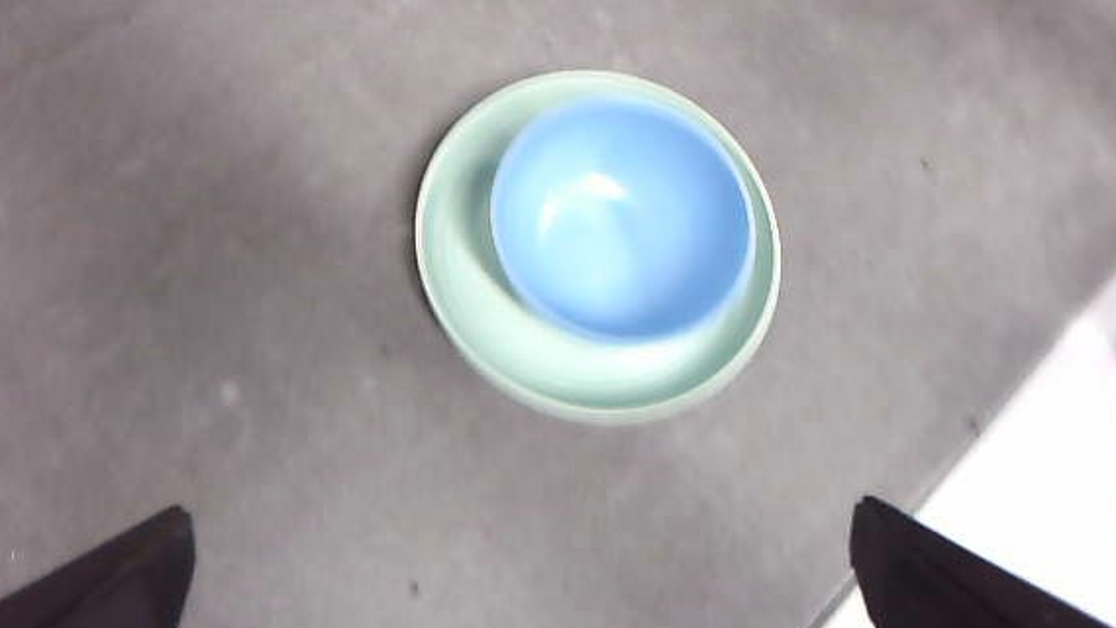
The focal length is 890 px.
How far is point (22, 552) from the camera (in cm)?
42.1
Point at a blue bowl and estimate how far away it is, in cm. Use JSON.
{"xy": [622, 228], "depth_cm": 50.4}
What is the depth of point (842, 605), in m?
0.463
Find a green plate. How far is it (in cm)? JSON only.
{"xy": [571, 375], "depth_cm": 47.1}
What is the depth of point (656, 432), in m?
0.477
